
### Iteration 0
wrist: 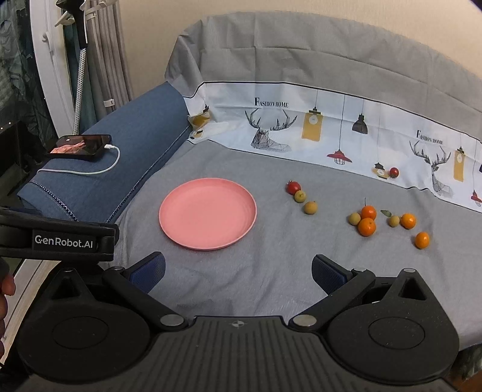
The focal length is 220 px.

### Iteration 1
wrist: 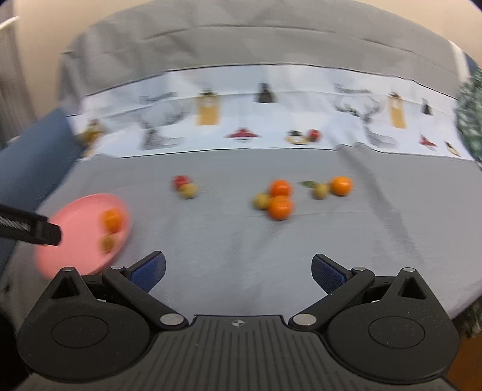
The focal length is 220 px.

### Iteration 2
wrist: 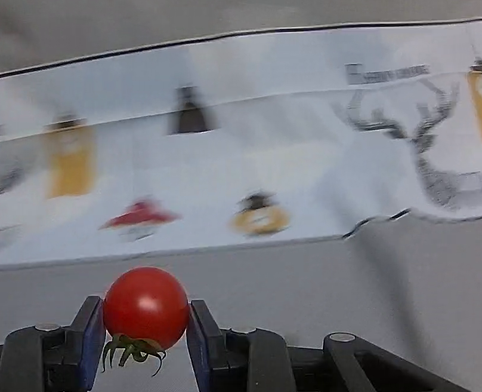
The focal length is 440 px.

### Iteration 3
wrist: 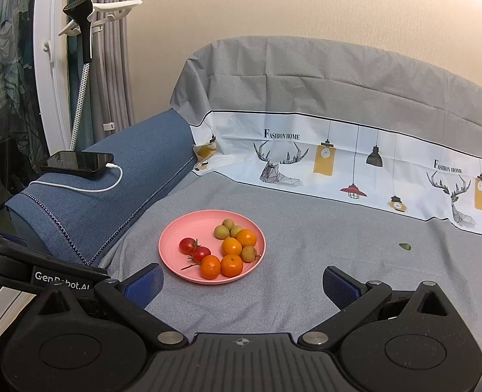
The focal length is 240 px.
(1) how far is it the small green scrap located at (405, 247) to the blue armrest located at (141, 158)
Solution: 63.0 centimetres
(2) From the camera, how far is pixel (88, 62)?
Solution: 65.1 centimetres
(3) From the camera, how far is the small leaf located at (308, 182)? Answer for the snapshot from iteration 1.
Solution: 41.7 centimetres
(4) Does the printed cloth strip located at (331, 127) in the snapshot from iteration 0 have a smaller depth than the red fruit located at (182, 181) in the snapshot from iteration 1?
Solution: No
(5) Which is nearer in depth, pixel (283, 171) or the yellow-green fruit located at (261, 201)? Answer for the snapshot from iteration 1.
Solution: The yellow-green fruit located at (261, 201)
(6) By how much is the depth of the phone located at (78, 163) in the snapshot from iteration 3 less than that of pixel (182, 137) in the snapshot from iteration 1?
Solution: 17.6 centimetres
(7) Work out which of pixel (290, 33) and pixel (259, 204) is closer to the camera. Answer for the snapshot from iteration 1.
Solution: Pixel (259, 204)
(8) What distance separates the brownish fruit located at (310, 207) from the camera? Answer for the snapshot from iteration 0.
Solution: 46.9 centimetres
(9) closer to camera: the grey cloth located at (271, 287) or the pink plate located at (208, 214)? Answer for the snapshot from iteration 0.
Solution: The grey cloth
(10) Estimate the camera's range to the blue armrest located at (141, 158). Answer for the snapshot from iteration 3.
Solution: 52.2 centimetres
